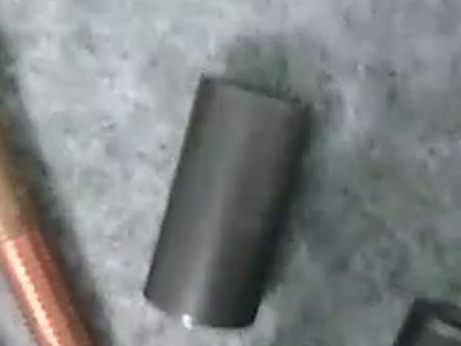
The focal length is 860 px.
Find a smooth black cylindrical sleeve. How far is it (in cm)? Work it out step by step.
Pixel: (246, 137)
Opposite edges: (196, 324), (258, 92)
Apparent size = √((258 − 196)² + (324 − 92)²) = 240 px
Physical size ≈ 3.4 cm
Distance from the camera = focal length × physical size / apparent size = 860 × 3.4 / 240 = 12.2 cm
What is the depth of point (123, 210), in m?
0.139
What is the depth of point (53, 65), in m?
0.136
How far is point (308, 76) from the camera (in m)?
0.129
